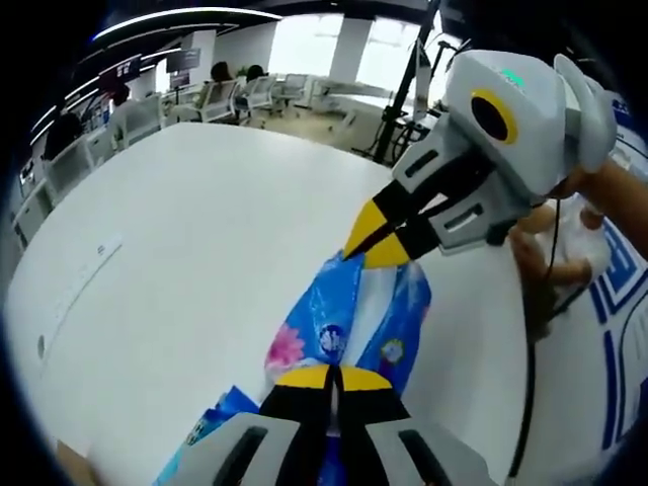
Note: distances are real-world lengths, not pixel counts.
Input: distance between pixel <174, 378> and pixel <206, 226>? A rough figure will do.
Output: 181 mm.
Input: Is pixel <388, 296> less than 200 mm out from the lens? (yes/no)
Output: Yes.
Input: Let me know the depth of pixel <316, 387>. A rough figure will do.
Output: 80 mm.
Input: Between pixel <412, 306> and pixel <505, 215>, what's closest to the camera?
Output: Pixel <505, 215>.
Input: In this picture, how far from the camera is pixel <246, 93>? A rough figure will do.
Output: 1903 mm.
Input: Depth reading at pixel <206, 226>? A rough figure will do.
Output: 229 mm.
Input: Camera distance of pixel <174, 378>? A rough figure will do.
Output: 122 mm.
